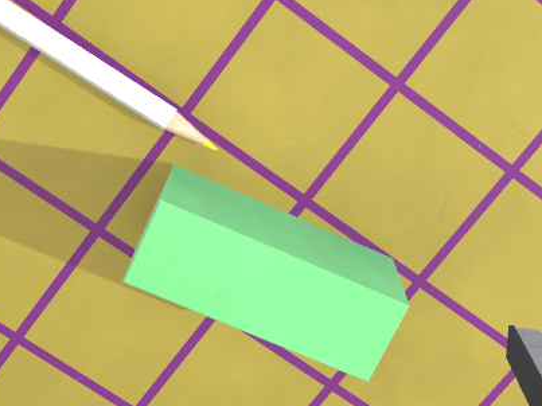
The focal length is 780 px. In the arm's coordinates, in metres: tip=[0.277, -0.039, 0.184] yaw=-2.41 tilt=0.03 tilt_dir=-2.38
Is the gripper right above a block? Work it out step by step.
Block: pixel (268, 274)
Spot straight below the gripper: (254, 108)
Offset right in the picture ≈ 0.006 m
Offset up in the picture ≈ -0.050 m
Picture right, in the arm's axes = (cos(yaw), sin(yaw)) = (cos(-2.41), sin(-2.41)) = (-0.744, -0.668)
Picture up, in the arm's axes = (-sin(yaw), cos(yaw)) = (0.668, -0.744)
Move = offset right × picture right + offset up × picture up = 0.006 × (-0.744, -0.668) + (-0.050) × (0.668, -0.744) = (-0.038, 0.033) m
New position = tip + move = (0.277, -0.039) + (-0.038, 0.033) = (0.239, -0.006) m
Distance to move = √((-0.038)² + 0.033²) = 0.050 m
Lined up (within 0.02 m)? 0.050 ≥ 0.02, so no
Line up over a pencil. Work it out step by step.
Pencil: pixel (65, 53)
Spot straight below the gripper: (254, 108)
Offset right in the picture ≈ -0.068 m
Offset up in the picture ≈ 0.023 m
Picture right, in the arm's axes = (cos(yaw), sin(yaw)) = (cos(-2.41), sin(-2.41)) = (-0.744, -0.668)
Picture up, in the arm's axes = (-sin(yaw), cos(yaw)) = (0.668, -0.744)
Move = offset right × picture right + offset up × picture up = -0.068 × (-0.744, -0.668) + 0.023 × (0.668, -0.744) = (0.066, 0.028) m
New position = tip + move = (0.277, -0.039) + (0.066, 0.028) = (0.343, -0.011) m
Distance to move = √(0.066² + 0.028²) = 0.072 m
Lined up before the move (within 0.02 m)? 0.072 ≥ 0.02, so no
